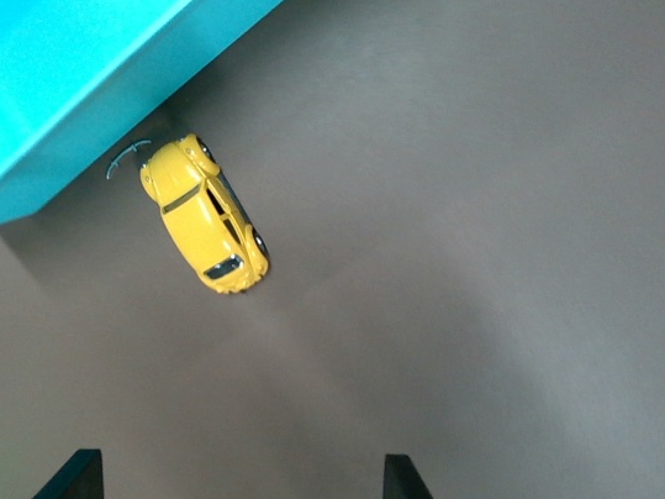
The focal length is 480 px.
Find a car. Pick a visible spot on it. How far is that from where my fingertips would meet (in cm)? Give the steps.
Where the fingertips would meet: at (244, 480), depth ≈ 16.4 cm
Car: at (205, 216), depth ≈ 29.5 cm
Forward = object depth - fingertip depth = 29.5 - 16.4 = 13.1 cm
Right of the fingertips ≈ -3.2 cm
Down from the fingertips ≈ -11.3 cm
Distance = sqrt(forward^2 + right^2 + down^2) = sqrt(13.1^2 + (-3.2)^2 + (-11.3)^2) = 17.6 cm
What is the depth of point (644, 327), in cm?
29.8
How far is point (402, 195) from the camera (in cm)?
30.3
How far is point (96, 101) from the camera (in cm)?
23.7
